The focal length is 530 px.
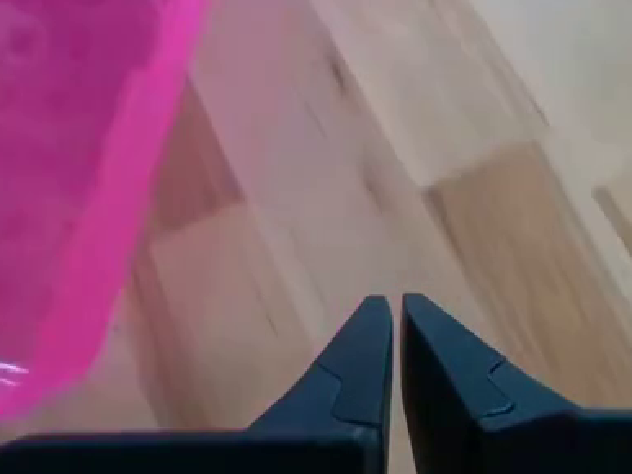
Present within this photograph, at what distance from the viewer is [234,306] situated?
0.15 m

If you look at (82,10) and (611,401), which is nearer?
(611,401)

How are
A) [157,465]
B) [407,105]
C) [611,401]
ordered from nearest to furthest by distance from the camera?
[157,465]
[611,401]
[407,105]

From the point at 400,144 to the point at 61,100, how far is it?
99 mm

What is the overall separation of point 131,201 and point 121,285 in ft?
0.08

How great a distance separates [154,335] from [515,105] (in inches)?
4.82

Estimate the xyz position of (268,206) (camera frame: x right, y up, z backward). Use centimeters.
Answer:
(-1.3, 0.9, -15.3)

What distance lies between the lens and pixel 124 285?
0.475ft

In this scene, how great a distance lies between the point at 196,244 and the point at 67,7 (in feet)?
0.28

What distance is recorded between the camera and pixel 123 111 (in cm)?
15.5

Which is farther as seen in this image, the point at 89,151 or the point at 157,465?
the point at 89,151

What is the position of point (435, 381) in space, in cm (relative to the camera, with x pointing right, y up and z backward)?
(1.6, -2.0, -7.2)

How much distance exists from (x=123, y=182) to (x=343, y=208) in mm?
62

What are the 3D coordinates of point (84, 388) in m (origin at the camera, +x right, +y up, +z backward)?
(-0.059, -0.039, -0.140)

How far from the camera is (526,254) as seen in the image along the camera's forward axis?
0.15 m

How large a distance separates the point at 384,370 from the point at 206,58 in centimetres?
12.6

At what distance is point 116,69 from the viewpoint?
0.16 m

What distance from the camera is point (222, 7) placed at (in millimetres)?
169

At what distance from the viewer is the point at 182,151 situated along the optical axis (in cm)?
15.5

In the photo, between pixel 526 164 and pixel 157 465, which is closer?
pixel 157 465

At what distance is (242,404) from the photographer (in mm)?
140

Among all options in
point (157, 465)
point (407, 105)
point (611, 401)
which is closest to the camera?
point (157, 465)

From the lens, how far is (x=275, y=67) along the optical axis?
0.536ft
